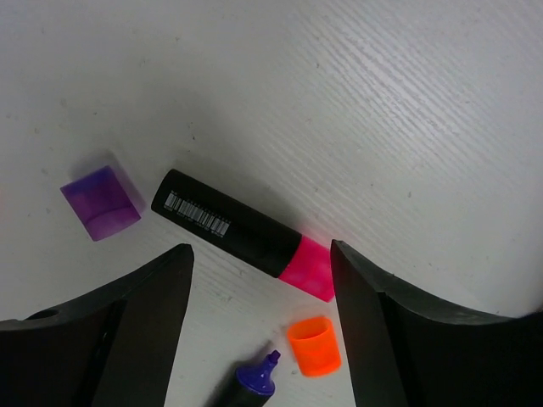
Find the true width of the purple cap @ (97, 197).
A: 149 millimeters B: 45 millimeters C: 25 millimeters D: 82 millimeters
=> C
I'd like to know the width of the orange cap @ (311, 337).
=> 26 millimeters
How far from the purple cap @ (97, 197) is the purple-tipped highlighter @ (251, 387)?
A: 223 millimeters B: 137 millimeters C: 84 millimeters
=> B
